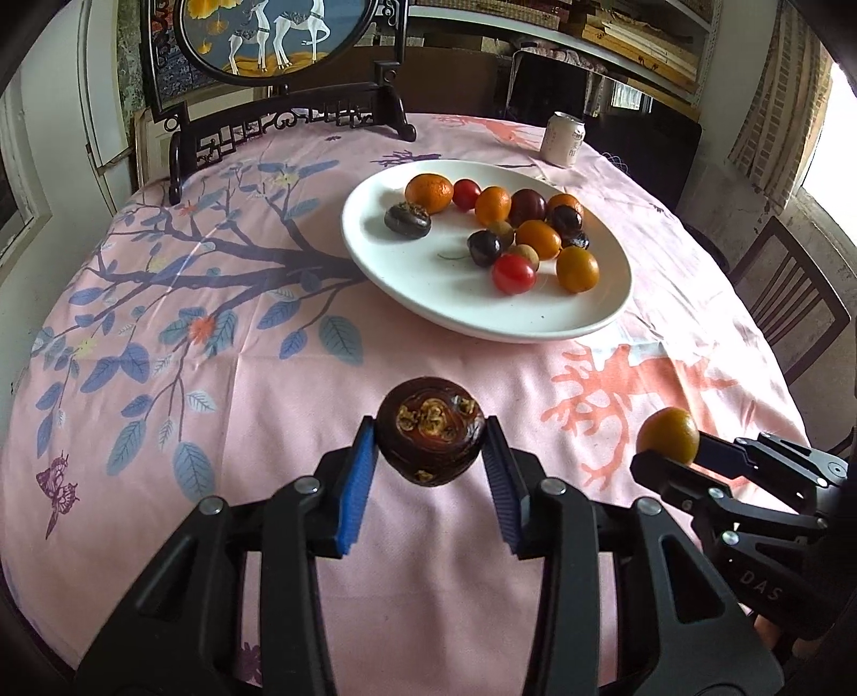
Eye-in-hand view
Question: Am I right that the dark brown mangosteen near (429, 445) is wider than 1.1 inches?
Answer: yes

